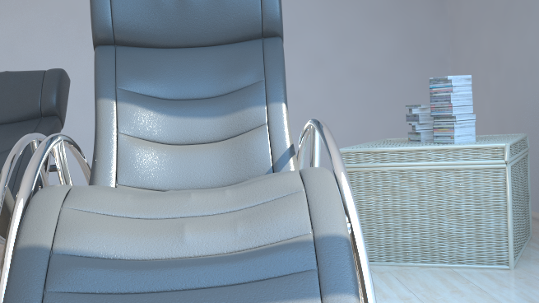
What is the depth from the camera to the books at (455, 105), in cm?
321.8
